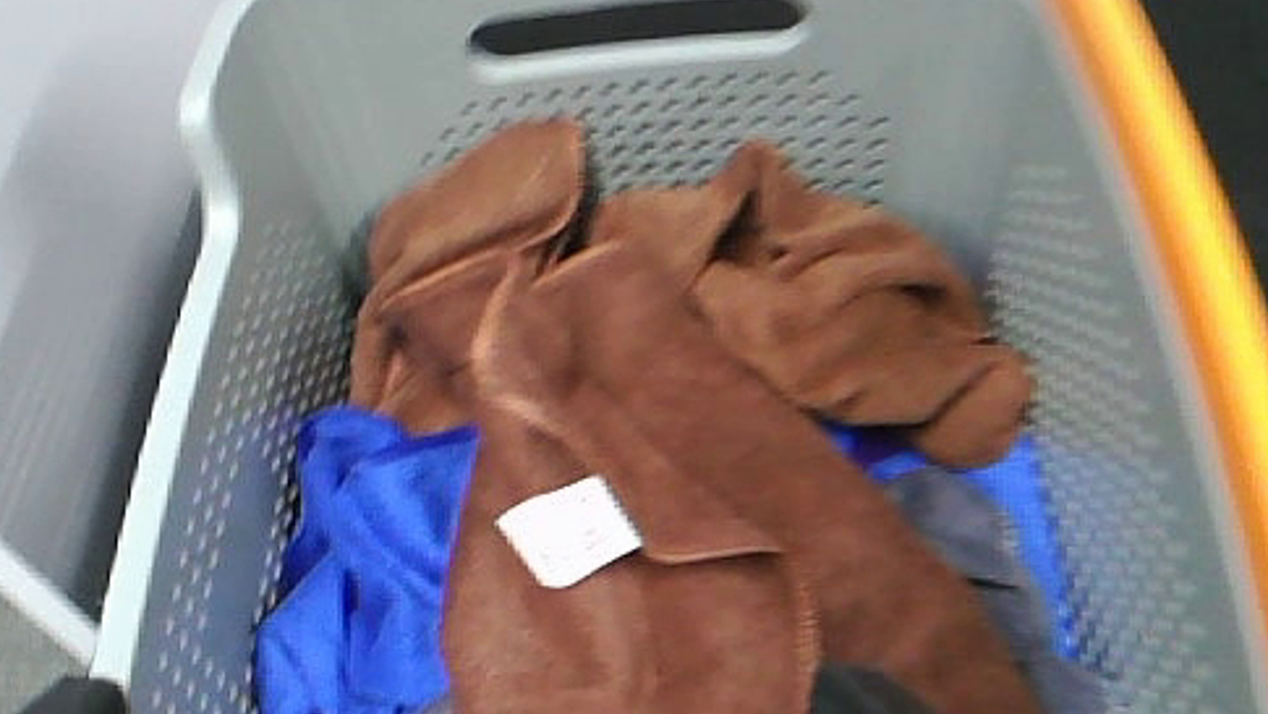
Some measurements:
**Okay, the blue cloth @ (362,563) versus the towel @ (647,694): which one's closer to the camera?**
the towel

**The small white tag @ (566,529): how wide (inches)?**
1.3 inches

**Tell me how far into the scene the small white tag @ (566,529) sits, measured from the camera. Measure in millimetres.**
370 millimetres

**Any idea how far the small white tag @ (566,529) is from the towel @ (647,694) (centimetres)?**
5.1 centimetres

